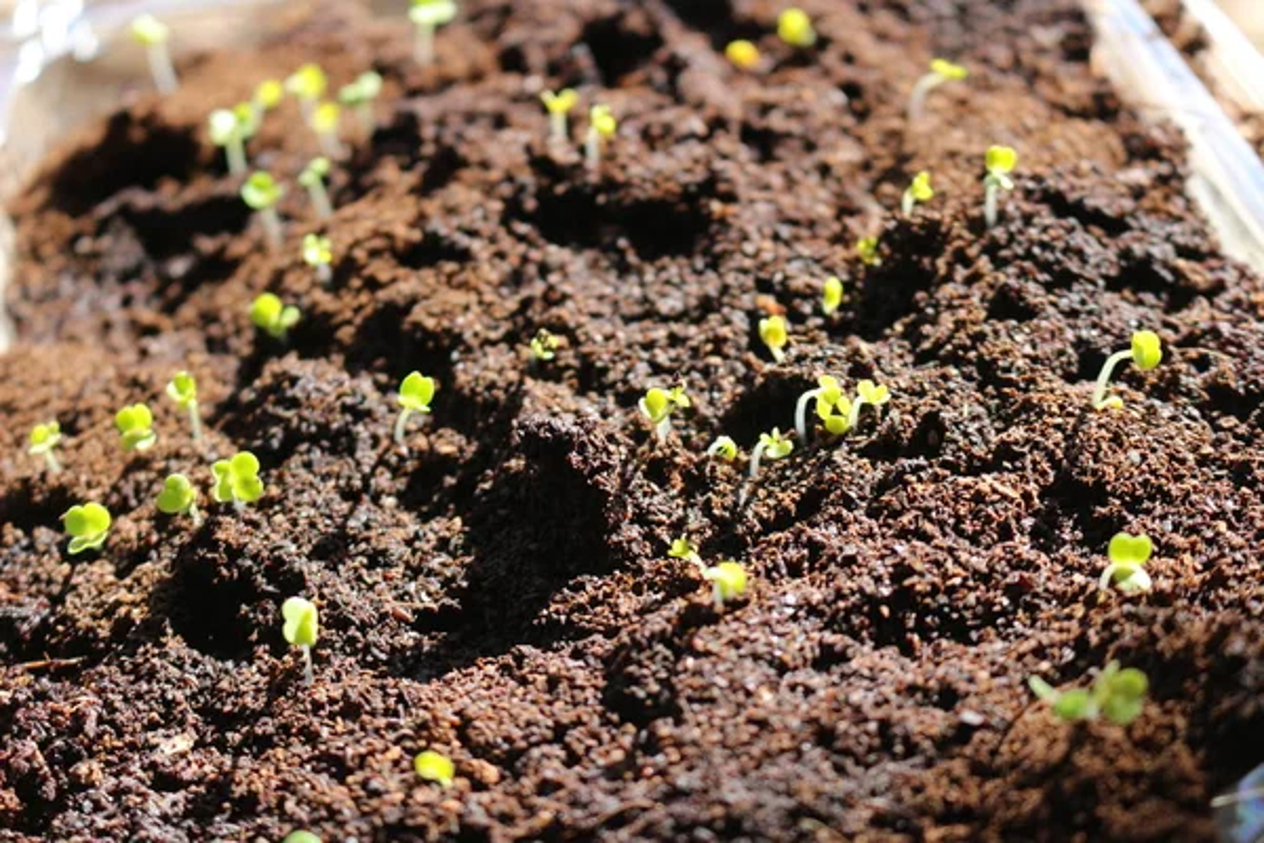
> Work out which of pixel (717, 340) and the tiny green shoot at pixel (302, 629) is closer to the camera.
tiny green shoot at pixel (302, 629)
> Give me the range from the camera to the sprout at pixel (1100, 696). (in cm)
27.4
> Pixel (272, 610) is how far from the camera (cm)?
33.1
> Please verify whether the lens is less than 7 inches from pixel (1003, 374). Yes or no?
No.
